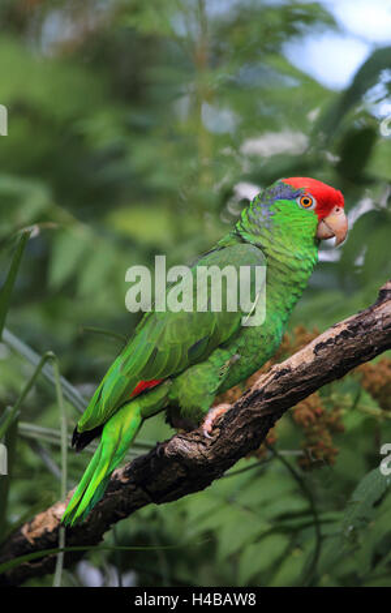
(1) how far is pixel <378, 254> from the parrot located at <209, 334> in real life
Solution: 8.3 in
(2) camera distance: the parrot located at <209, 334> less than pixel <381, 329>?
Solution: no
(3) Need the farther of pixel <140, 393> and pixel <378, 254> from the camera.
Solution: pixel <378, 254>
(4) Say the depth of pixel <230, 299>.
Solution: 30.1 in
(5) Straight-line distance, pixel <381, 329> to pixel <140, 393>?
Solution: 7.4 in
